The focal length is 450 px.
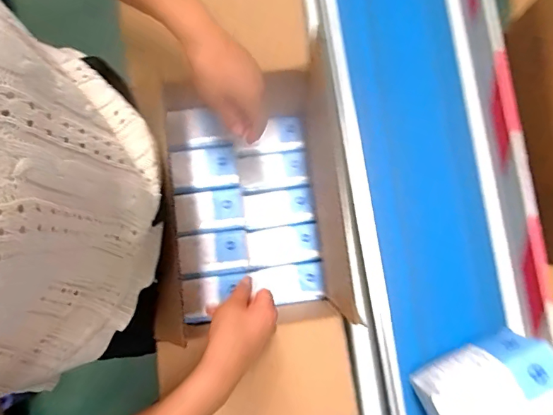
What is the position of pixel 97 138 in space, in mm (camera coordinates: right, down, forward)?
(-120, -46, 302)

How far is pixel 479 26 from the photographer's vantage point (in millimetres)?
495

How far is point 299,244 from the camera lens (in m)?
0.75

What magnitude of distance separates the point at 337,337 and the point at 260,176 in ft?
1.04

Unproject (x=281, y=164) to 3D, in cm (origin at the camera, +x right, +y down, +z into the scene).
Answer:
(0.8, -7.3, 75.7)

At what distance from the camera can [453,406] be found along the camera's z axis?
411mm

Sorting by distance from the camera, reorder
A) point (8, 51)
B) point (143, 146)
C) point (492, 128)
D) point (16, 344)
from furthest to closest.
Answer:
point (492, 128), point (143, 146), point (16, 344), point (8, 51)

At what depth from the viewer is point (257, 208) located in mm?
763

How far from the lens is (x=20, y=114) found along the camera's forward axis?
9.28 inches

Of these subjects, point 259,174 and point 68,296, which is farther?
point 259,174

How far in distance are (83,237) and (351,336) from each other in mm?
362

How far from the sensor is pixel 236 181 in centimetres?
67.2

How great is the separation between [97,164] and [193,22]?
183 mm

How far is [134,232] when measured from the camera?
1.183 ft

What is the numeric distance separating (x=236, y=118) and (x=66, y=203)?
0.845ft

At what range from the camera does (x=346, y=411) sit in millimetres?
530

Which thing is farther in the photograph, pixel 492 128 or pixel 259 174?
pixel 259 174

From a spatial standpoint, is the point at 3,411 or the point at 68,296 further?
the point at 3,411

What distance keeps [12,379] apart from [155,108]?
11.46 inches

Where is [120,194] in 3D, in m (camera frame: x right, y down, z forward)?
(-0.114, -0.010, 0.329)

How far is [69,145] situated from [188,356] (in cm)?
36.7

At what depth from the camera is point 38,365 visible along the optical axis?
1.241 feet

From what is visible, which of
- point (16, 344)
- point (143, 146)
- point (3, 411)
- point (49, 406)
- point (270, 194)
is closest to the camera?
point (16, 344)
